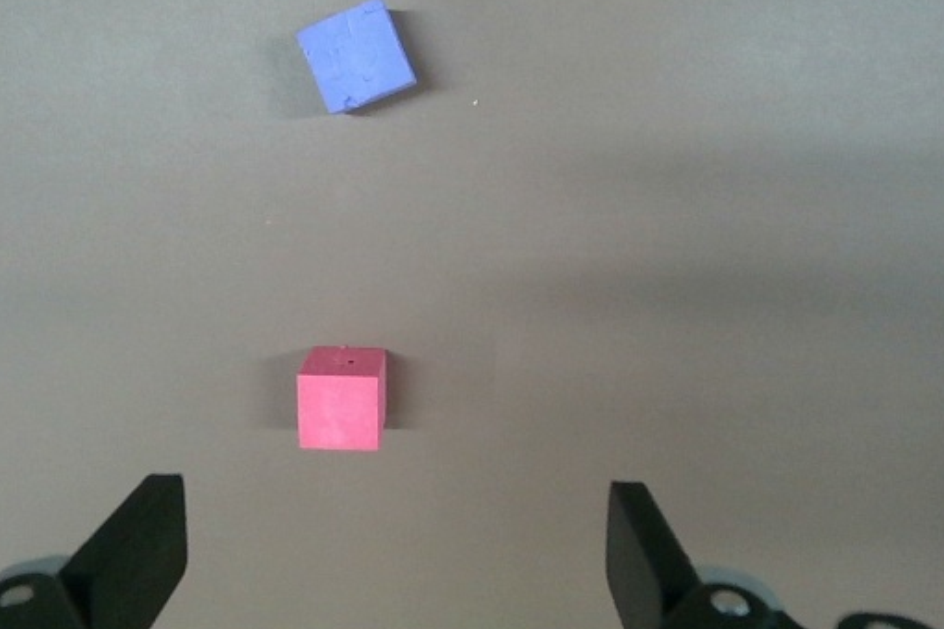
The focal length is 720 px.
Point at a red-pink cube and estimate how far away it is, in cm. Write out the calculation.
Location: (341, 398)
Opposite edges: (342, 346), (342, 450)
Size in pixels = 450 − 346 = 104 px
Real size ≈ 8.0 cm
Depth = focal length × real size / size in pixels = 720 × 8.0 / 104 = 55.4 cm
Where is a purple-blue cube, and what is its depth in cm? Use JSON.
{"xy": [358, 54], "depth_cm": 47.5}
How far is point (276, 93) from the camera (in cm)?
53.7
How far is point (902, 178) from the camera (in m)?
0.546
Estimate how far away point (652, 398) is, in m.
0.584
